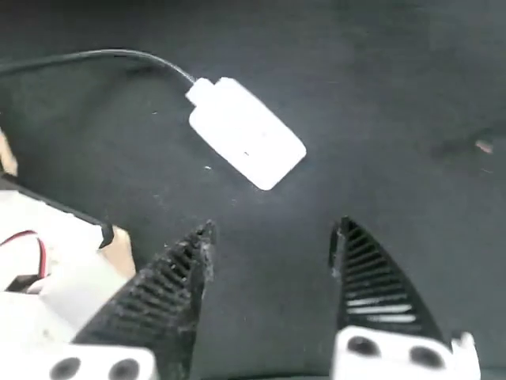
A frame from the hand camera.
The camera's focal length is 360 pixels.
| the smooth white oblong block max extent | 67 millimeters |
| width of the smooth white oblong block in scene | 34 millimeters |
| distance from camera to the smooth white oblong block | 182 millimeters |
